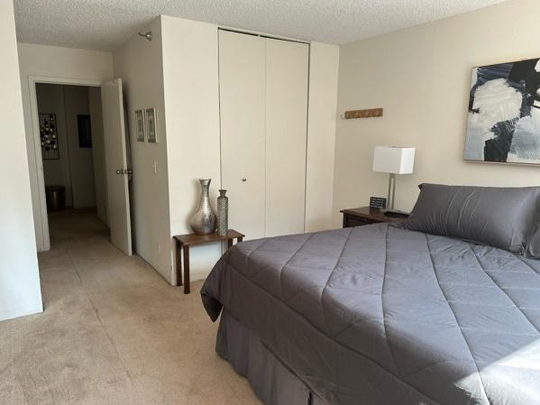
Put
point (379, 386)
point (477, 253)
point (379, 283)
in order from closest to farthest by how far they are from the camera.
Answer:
point (379, 386) < point (379, 283) < point (477, 253)

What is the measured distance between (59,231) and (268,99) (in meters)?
3.83

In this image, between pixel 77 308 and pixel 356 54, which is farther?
pixel 356 54

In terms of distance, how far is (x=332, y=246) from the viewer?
7.71 feet

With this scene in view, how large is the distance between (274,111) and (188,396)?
9.47 ft

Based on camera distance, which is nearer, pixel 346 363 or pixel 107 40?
pixel 346 363

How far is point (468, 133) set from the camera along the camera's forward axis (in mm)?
3118

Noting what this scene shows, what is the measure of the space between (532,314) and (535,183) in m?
1.69

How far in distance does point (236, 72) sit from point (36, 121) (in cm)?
258

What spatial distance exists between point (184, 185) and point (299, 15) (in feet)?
5.92

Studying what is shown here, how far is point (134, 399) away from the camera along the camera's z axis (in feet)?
6.92

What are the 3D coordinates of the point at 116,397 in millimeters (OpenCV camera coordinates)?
(-843, 1072, 2124)

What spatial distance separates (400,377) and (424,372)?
9cm

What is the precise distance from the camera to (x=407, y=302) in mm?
1542

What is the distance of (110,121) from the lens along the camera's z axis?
15.2 feet

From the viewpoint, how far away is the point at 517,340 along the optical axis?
1243 mm

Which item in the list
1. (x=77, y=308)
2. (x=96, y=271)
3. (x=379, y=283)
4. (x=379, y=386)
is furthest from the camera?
(x=96, y=271)

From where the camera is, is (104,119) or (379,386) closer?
(379,386)

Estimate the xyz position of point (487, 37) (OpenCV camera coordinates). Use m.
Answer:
(1.67, -1.27, 2.98)

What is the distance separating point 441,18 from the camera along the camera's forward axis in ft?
10.7

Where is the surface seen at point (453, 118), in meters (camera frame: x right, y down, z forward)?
(1.54, -0.71, 3.25)

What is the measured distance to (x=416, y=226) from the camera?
2.81 meters

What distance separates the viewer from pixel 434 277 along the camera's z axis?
1.86 meters
